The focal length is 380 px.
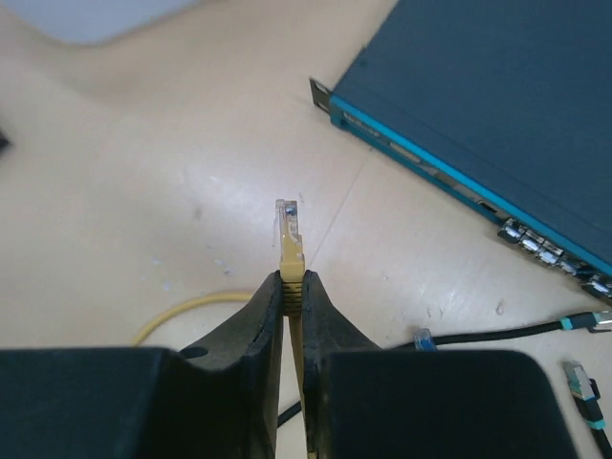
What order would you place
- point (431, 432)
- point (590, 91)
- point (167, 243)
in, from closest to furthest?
point (431, 432), point (590, 91), point (167, 243)

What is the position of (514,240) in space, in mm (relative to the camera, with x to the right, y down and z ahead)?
(144, 6, 261)

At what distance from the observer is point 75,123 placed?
316mm

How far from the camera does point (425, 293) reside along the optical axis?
278 mm

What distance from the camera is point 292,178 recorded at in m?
0.296

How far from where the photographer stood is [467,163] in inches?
9.53

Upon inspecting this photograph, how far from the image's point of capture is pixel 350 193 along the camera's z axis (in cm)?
29.0

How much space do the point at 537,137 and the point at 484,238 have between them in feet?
0.256

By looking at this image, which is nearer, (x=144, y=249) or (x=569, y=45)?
(x=569, y=45)

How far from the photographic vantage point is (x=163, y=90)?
31.2cm

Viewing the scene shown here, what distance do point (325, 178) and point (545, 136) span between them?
0.150 metres

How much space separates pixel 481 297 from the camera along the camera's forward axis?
0.901 ft

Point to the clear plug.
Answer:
(289,225)

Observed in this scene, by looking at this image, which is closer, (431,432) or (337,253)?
(431,432)

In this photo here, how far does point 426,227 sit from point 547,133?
9.8cm

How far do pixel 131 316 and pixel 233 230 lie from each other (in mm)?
106

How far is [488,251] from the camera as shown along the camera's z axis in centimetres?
27.7

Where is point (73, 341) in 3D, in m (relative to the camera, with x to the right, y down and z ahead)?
(-0.188, 0.088, 0.299)
